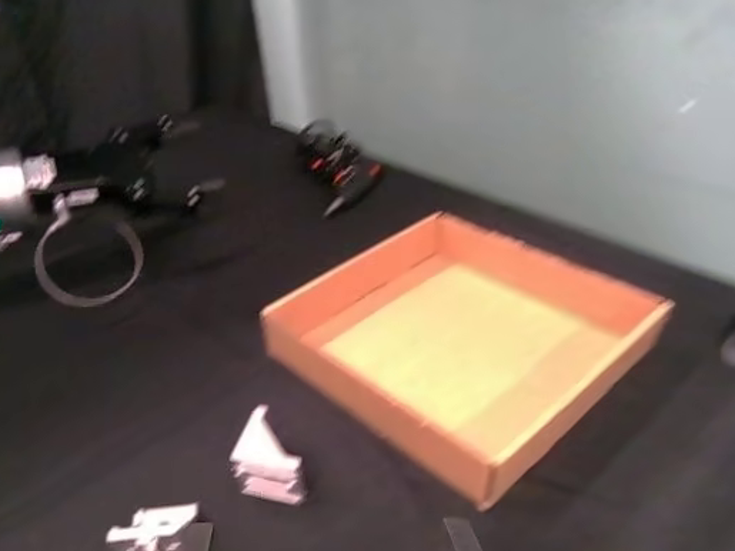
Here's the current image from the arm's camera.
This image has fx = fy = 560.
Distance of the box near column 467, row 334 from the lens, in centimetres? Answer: 43.2 centimetres
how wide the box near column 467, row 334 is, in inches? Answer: 8.1 inches
